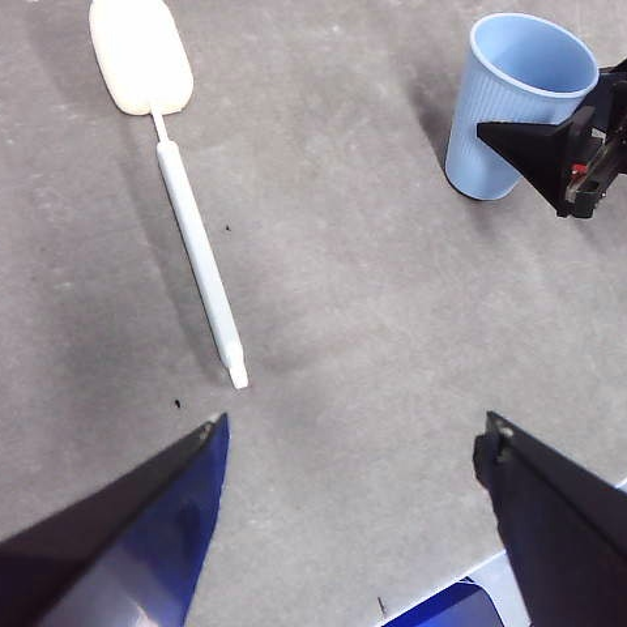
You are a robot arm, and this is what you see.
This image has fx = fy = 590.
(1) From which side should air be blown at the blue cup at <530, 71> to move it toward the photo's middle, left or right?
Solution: Right
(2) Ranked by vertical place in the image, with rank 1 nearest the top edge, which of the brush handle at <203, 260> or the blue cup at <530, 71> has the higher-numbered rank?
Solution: The brush handle
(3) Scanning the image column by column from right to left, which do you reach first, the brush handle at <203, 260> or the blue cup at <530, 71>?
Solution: The blue cup
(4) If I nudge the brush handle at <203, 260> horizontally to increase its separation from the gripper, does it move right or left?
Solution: Left
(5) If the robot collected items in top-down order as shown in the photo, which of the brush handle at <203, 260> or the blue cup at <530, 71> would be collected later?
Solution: The brush handle
